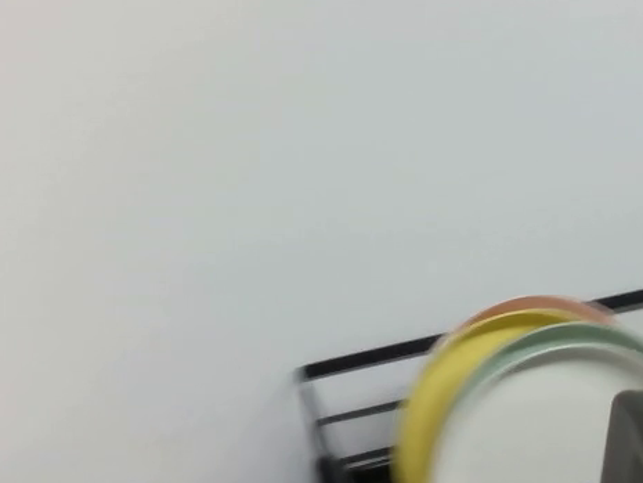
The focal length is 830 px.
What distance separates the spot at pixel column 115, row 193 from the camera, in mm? 653
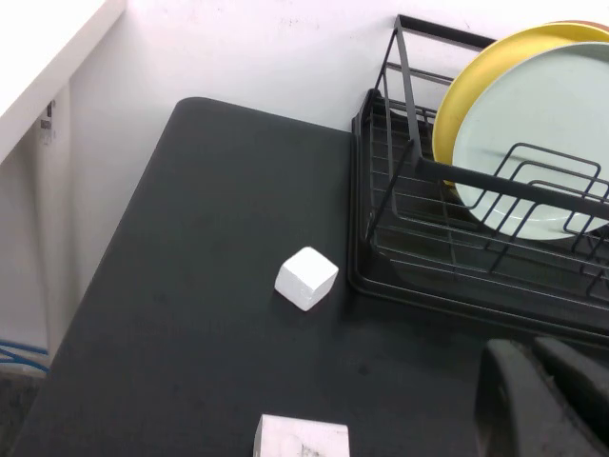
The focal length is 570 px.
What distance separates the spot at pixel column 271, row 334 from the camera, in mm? 424
